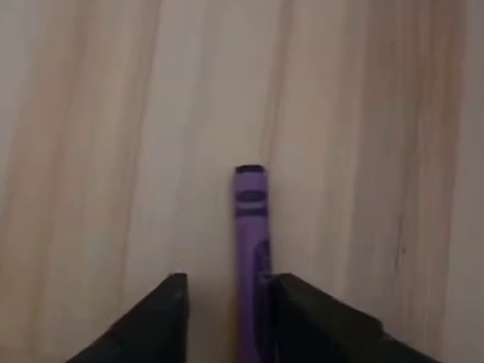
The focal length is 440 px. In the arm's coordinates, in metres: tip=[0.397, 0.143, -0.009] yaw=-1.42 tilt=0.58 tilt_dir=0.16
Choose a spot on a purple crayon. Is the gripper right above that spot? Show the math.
Purple crayon: pixel (251, 229)
Going straight down, the gripper lands at: (240, 296)
Offset right in the picture ≈ 0.002 m
Offset up in the picture ≈ 0.014 m
Picture right, in the arm's axes = (cos(yaw), sin(yaw)) = (cos(-1.42), sin(-1.42)) = (0.150, -0.989)
Picture up, in the arm's axes = (-sin(yaw), cos(yaw)) = (0.989, 0.150)
Move = offset right × picture right + offset up × picture up = 0.002 × (0.150, -0.989) + 0.014 × (0.989, 0.150) = (0.014, 0.000) m
Goal = tip + move = (0.397, 0.143) + (0.014, 0.000) = (0.411, 0.143) m
Distance to move = √(0.014² + 0.000²) = 0.014 m
Lined up (within 0.02 m)? 0.014 < 0.02, so yes
